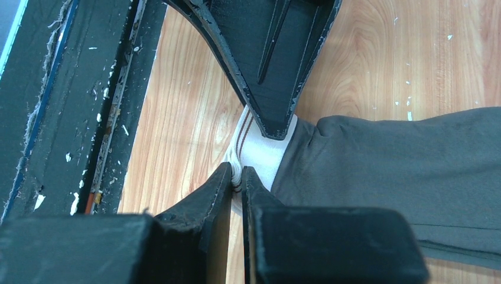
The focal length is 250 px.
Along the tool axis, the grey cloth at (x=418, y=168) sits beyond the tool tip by 12 millimetres.
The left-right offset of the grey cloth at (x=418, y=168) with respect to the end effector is 120 millimetres to the right.
